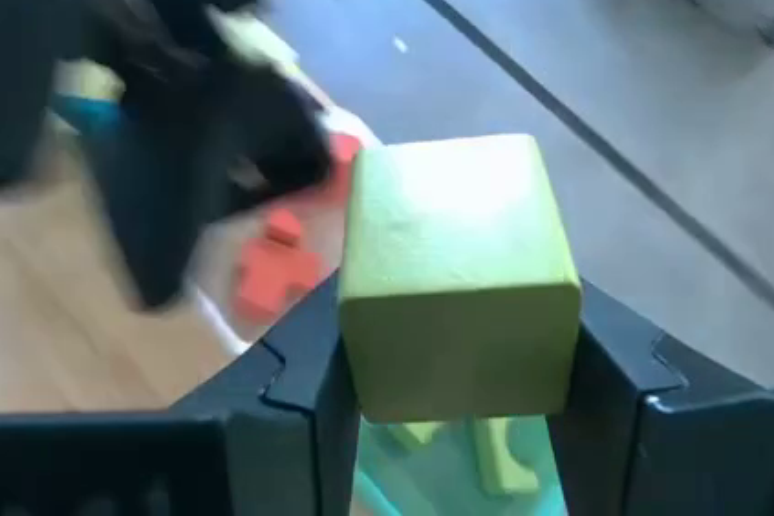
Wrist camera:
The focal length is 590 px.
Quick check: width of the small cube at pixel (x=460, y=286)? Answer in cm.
3.1cm

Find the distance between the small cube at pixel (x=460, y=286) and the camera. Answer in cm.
7.6cm

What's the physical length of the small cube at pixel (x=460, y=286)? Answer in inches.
1.7in

